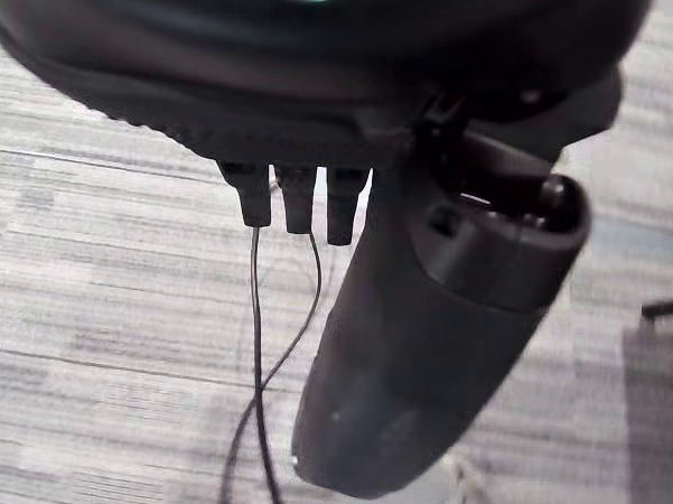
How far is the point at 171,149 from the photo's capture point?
621 mm

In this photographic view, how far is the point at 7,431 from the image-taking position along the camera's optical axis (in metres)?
0.49

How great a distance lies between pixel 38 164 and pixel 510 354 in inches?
30.85

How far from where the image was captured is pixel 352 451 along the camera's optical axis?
0.10 meters

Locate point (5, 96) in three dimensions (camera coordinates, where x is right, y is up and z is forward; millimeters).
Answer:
(-609, 285, 630)

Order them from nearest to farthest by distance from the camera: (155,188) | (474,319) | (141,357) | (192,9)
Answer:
(192,9), (474,319), (141,357), (155,188)

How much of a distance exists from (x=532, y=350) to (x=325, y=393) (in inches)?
23.22

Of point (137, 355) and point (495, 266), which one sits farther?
point (137, 355)

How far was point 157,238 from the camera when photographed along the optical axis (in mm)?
575

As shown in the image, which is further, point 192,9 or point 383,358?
point 383,358

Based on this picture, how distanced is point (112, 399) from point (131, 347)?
0.251 feet

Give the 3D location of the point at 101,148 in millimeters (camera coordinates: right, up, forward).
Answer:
(-417, 183, 613)

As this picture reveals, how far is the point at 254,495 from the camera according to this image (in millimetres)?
482

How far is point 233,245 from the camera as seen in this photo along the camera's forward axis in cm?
57.9

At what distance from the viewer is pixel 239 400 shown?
1.688ft

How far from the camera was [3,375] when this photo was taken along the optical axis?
0.51 metres

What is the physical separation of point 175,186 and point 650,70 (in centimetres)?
104.9

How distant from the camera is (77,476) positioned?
1.562 ft

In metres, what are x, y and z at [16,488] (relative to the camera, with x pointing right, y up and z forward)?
(-0.454, -0.336, 0.466)

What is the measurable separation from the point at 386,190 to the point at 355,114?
2.0cm

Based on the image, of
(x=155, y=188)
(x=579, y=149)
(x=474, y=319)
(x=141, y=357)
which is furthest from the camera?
(x=579, y=149)

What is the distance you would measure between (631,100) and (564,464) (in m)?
0.75

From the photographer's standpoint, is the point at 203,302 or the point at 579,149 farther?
the point at 579,149
